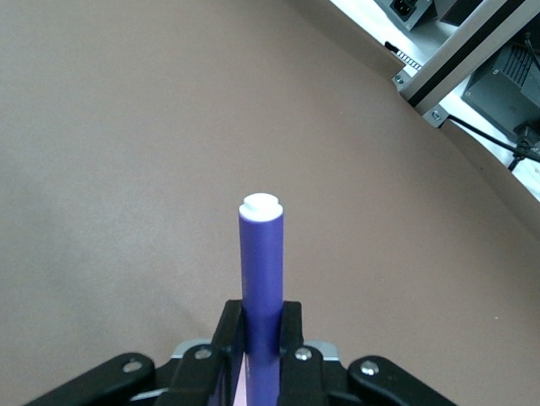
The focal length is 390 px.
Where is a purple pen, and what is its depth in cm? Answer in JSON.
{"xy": [260, 269], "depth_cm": 13.8}
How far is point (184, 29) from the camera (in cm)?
37.9
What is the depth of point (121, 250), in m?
0.277
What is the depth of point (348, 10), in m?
0.483
